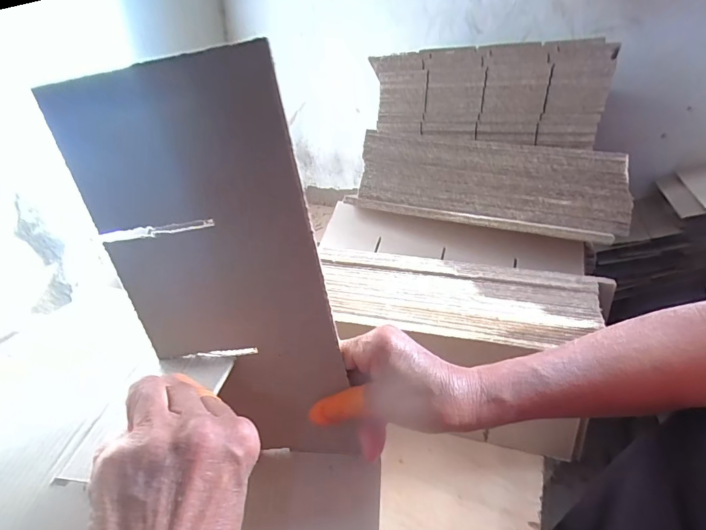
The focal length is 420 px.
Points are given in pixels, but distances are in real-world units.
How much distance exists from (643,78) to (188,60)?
796 millimetres

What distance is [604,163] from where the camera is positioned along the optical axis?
0.57 m

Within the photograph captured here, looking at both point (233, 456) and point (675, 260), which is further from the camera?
point (675, 260)

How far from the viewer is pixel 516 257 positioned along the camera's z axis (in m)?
0.58

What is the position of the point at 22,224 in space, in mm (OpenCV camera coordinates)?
(-485, -59, 614)

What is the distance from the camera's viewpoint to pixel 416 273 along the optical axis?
524 mm

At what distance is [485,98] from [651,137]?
12.06 inches

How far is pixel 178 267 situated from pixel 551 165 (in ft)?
1.71

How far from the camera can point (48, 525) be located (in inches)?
8.83

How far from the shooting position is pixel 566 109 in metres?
0.69

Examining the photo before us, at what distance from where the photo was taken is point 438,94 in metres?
0.74

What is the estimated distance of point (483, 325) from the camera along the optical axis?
43.4 centimetres

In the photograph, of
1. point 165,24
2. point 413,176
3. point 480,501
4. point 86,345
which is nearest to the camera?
point 480,501

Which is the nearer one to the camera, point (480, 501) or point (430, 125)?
point (480, 501)

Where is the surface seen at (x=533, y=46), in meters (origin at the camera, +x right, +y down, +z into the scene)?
(0.292, -0.353, 0.675)

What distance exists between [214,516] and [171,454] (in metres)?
0.04

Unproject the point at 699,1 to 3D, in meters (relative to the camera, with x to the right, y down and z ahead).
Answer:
(0.546, -0.414, 0.657)

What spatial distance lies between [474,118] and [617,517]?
62.5 centimetres

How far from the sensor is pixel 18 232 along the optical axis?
0.61 m

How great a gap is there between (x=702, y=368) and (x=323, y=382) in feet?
0.81

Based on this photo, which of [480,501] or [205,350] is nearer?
[205,350]

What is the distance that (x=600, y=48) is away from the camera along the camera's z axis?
643mm

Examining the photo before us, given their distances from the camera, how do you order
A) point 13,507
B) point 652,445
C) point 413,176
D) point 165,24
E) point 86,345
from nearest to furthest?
point 13,507 → point 652,445 → point 413,176 → point 86,345 → point 165,24
